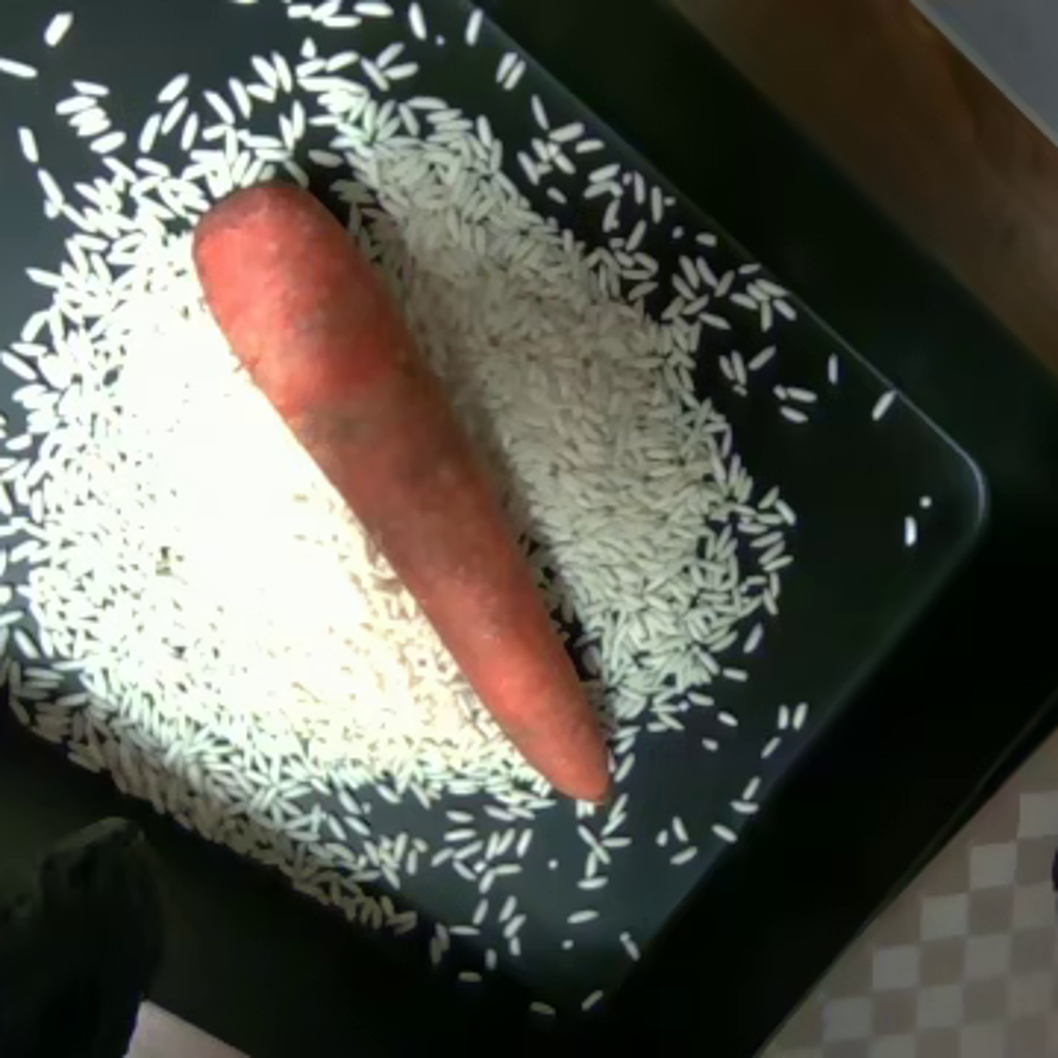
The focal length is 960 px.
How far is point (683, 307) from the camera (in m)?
0.197
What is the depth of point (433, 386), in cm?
17.3
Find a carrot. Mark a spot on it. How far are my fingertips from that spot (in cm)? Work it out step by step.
Where the fingertips would meet: pixel (594, 869), depth ≈ 9.5 cm
Carrot: pixel (298, 298), depth ≈ 15.7 cm
Forward = object depth - fingertip depth = 15.7 - 9.5 = 6.2 cm
Right of the fingertips ≈ -5.0 cm
Down from the fingertips ≈ -7.2 cm
Total distance = √(forward² + right² + down²) = √(6.2² + (-5.0)² + (-7.2)²) = 10.7 cm
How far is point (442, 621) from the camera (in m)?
0.180
